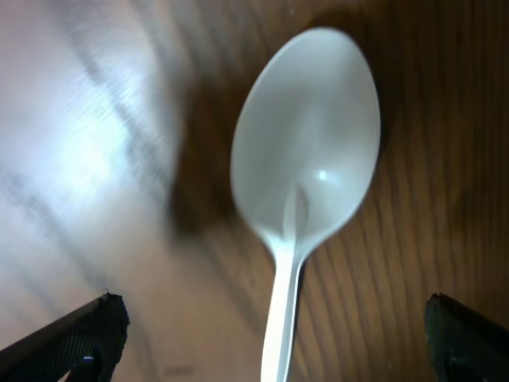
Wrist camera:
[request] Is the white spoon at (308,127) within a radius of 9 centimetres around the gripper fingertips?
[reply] yep
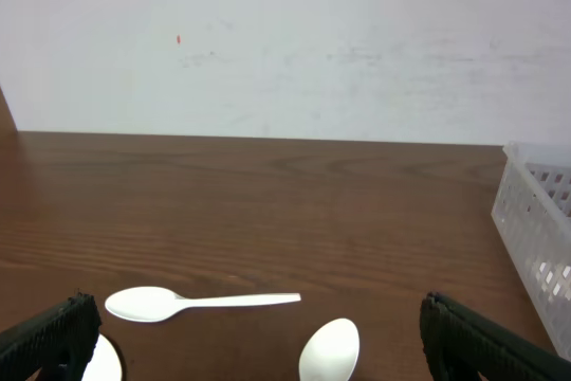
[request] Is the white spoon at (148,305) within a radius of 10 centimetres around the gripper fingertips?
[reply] nope
